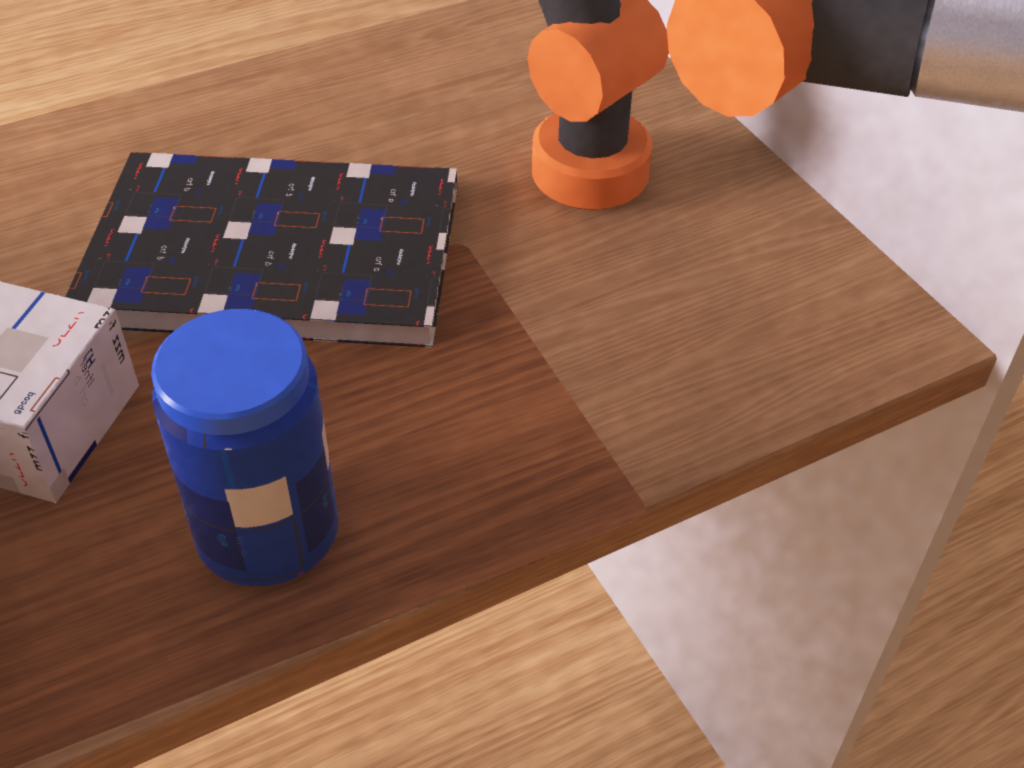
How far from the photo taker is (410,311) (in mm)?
793

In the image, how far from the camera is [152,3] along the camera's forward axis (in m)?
2.57

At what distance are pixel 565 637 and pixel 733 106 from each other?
1080 millimetres

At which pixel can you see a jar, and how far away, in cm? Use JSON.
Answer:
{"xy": [247, 445], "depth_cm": 58.5}

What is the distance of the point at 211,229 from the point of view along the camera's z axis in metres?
0.84

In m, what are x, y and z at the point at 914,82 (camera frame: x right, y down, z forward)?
(0.181, -0.135, 0.559)

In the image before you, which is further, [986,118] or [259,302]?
[259,302]

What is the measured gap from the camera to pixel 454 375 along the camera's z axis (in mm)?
782

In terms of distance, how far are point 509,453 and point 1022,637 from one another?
1.09 metres

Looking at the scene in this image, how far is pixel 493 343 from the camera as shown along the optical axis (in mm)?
802

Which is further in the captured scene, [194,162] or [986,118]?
[194,162]

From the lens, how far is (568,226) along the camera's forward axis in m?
0.88

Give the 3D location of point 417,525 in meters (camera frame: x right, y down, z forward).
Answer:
(-0.053, 0.080, 0.703)

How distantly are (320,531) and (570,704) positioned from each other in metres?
0.91

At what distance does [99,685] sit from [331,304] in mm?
278

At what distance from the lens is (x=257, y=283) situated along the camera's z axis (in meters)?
0.81

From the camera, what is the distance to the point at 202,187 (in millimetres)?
876
